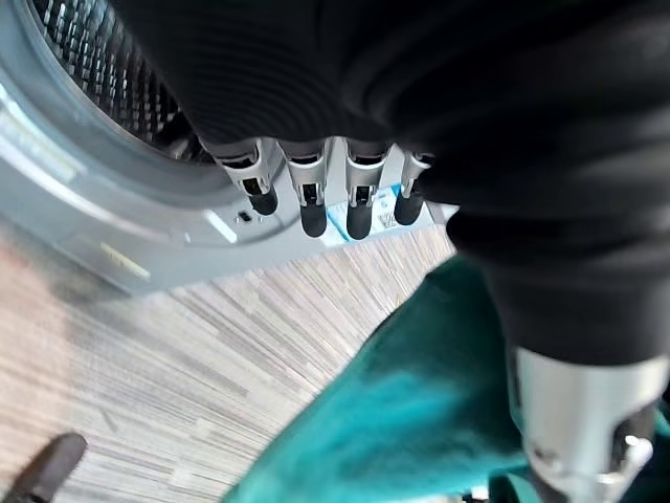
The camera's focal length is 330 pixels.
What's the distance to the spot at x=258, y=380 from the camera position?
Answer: Around 90.6 cm.
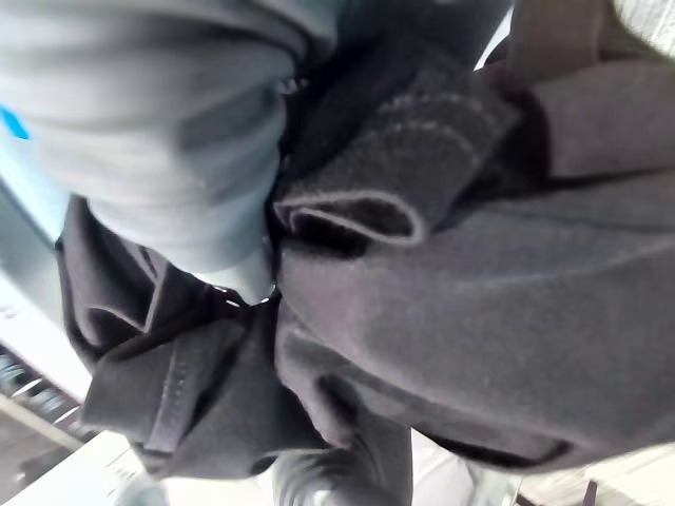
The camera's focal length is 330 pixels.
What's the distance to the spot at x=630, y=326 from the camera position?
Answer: Around 7.3 cm.
